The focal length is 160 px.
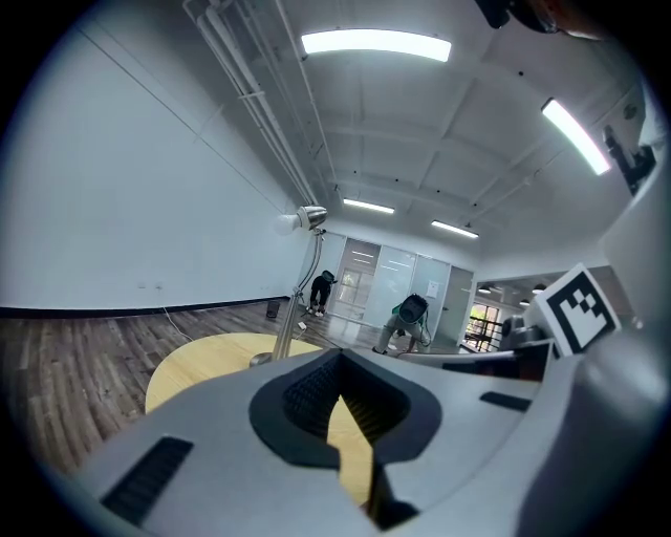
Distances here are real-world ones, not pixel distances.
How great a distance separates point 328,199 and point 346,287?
2867 millimetres

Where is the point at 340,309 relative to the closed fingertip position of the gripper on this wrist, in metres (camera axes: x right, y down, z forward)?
(0.070, 1.154, 4.489)

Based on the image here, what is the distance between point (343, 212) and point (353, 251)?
4.349ft

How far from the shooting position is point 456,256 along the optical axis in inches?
166.87

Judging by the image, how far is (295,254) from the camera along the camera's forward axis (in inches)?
181.45

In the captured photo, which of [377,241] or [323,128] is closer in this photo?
[323,128]

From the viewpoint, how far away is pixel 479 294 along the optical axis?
13.068ft

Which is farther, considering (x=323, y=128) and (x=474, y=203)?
(x=474, y=203)

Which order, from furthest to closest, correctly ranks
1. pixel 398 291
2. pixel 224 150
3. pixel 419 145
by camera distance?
pixel 398 291, pixel 419 145, pixel 224 150

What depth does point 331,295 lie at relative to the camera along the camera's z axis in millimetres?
4689

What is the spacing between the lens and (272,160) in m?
2.629

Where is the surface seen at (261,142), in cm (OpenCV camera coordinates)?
(-133.9, -224.8, 218.2)

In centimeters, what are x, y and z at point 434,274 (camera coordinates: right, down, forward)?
(291.0, 14.8, 431.3)

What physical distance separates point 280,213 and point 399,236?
11.265 feet

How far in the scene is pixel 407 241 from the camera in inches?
178.22

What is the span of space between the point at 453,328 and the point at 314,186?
233.79 inches

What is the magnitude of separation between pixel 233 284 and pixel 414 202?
481.5 cm

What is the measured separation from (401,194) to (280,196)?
291.7 cm

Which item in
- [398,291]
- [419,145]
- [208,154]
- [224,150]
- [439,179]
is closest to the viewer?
[208,154]

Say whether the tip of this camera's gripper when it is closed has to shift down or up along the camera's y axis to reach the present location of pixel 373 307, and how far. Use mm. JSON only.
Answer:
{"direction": "down", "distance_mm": 1068}

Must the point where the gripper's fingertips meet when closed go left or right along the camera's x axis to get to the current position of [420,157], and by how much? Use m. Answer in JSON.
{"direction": "right", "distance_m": 1.707}

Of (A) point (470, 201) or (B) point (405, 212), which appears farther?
(B) point (405, 212)

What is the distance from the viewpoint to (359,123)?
2267 millimetres

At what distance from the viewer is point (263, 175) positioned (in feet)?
8.395

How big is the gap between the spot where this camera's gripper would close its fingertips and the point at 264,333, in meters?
2.368

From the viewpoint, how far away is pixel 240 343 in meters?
0.463

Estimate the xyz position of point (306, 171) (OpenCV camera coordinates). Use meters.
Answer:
(-0.766, -2.431, 3.516)
